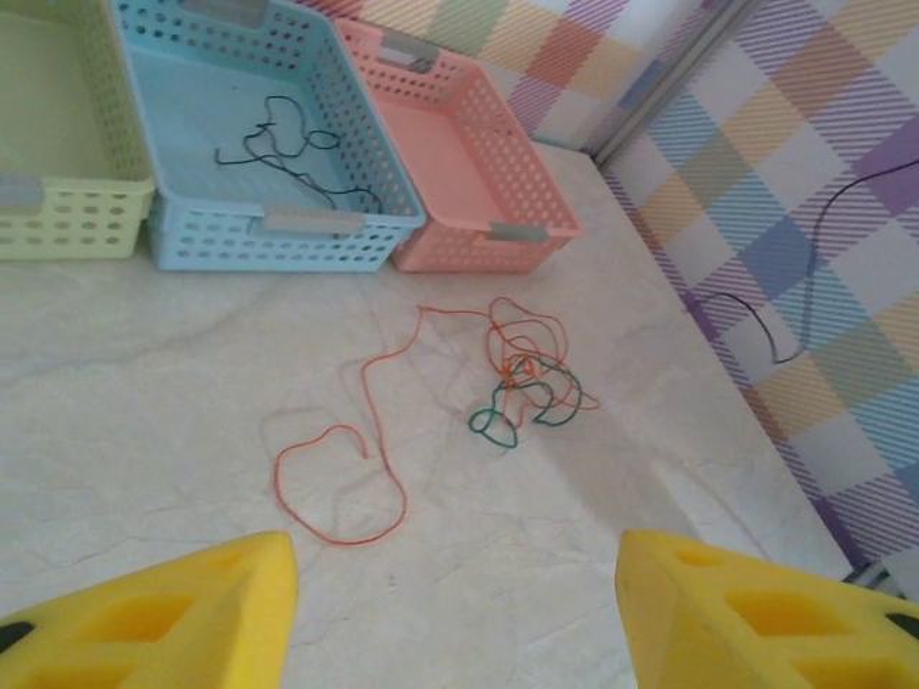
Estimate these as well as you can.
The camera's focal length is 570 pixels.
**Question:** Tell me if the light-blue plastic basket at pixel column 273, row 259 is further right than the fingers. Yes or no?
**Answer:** no

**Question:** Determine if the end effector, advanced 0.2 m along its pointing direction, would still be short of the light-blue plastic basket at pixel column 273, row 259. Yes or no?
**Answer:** yes

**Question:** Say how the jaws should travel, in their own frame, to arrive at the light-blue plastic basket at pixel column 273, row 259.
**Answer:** 0.142 m to the left / 0.062 m down / 0.368 m forward

